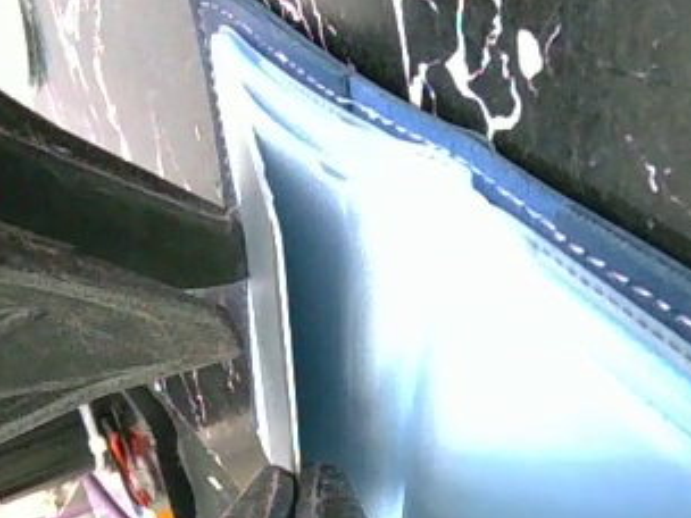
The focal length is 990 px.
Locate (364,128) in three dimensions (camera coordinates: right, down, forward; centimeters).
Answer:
(0.3, -1.7, 13.2)

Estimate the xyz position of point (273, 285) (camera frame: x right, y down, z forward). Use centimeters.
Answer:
(-1.2, 0.5, 17.0)

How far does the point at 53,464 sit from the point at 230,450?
0.174m

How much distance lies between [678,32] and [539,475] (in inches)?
2.13

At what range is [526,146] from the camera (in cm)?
11.1

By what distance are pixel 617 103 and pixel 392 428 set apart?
0.068 metres

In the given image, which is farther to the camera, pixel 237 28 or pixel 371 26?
pixel 237 28

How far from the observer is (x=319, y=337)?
0.165 metres

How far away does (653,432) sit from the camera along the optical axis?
9.7cm

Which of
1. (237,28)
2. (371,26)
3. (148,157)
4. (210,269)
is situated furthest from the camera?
(148,157)

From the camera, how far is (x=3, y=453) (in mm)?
413

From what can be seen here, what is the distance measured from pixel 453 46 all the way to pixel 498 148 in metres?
0.013

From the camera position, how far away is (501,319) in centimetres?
11.6

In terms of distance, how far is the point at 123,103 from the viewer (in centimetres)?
26.3

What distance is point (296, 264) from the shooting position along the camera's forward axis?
16.6 centimetres

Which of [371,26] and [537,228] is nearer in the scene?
[537,228]

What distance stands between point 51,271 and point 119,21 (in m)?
0.103

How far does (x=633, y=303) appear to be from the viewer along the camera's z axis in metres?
0.098

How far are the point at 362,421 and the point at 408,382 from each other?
19mm

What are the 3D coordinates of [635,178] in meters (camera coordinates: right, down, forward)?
(0.028, -0.008, 0.097)

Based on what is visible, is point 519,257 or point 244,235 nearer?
point 519,257

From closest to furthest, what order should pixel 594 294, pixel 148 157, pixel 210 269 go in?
pixel 594 294
pixel 210 269
pixel 148 157

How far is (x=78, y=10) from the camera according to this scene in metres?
0.274
